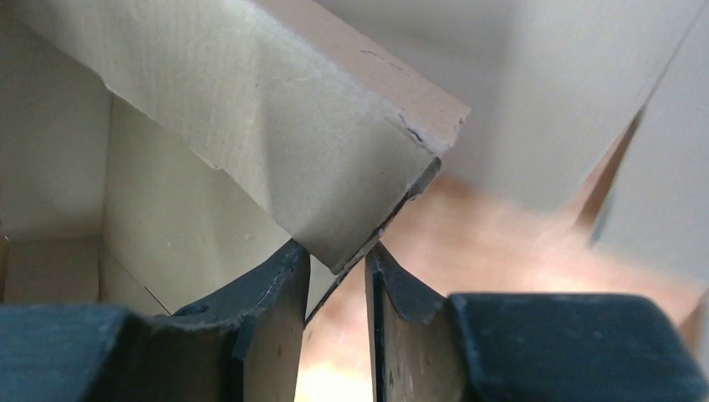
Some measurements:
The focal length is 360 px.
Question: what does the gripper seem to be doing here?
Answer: handling a cardboard box, maybe folding its flap

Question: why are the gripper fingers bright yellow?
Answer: they're not, they're dark

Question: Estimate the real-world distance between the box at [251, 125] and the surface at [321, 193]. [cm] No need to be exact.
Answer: 3

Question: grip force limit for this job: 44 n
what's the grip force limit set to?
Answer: the grip force limit is 44 n.

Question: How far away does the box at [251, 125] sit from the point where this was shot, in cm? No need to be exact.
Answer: 12

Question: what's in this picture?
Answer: a dark two-fingered gripper is at the edge of an open cardboard box, with more pale cardboard blurred in the background.

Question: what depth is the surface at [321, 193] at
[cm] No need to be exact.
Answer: 12

